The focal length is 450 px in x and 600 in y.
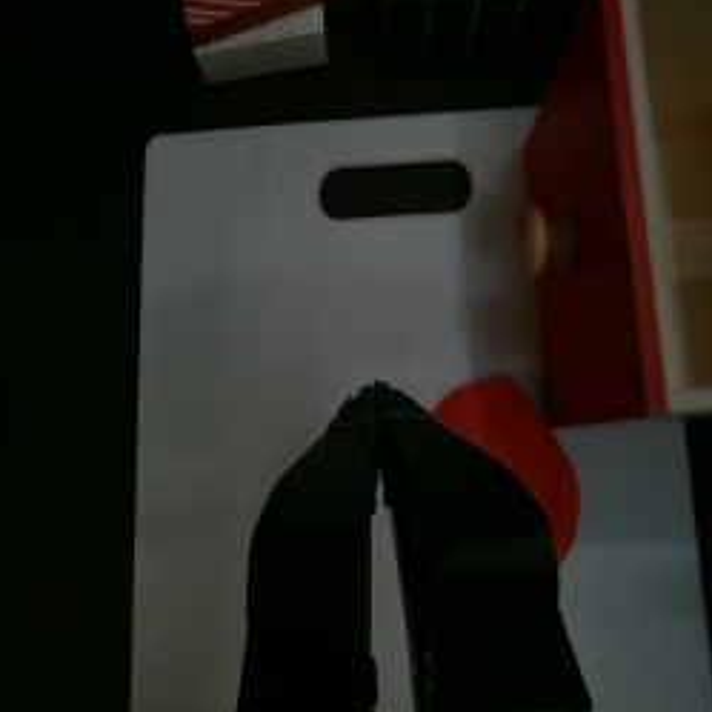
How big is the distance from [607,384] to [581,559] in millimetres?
89

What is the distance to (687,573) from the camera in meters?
0.22

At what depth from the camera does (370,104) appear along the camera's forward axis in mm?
262

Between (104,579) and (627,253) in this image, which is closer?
(627,253)

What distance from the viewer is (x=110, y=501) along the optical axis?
0.24 metres

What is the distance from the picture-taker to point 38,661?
23.1 cm

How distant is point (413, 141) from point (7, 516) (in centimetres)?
27.8

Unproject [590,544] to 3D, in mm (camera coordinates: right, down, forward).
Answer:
(117, 71, 224)

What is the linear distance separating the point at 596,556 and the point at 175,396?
0.747 feet

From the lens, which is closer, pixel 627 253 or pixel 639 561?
pixel 627 253

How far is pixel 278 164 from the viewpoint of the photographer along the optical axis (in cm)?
25.9

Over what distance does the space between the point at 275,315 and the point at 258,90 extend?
108 millimetres

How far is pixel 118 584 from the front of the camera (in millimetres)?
234

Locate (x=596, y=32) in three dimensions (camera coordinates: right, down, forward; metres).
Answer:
(0.090, -0.091, 0.168)

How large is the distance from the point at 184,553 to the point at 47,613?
80mm

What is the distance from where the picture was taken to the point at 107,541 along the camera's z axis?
23.8cm

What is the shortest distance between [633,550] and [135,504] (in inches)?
10.12

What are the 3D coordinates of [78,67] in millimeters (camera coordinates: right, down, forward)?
(-177, -138, 279)

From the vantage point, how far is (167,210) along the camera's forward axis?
0.26 m

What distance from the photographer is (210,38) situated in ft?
0.84
